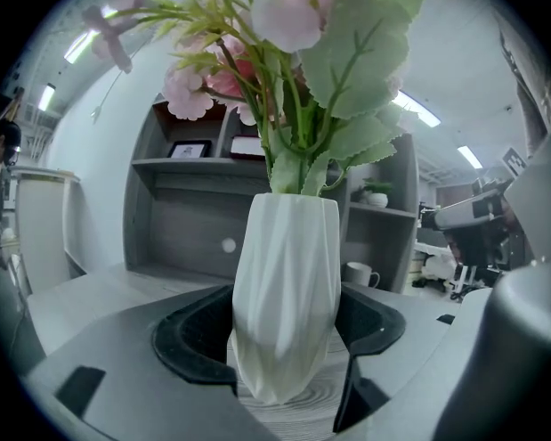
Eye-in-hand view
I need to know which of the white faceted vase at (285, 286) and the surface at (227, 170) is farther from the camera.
Of the white faceted vase at (285, 286) and the surface at (227, 170), the one sitting further away is the surface at (227, 170).

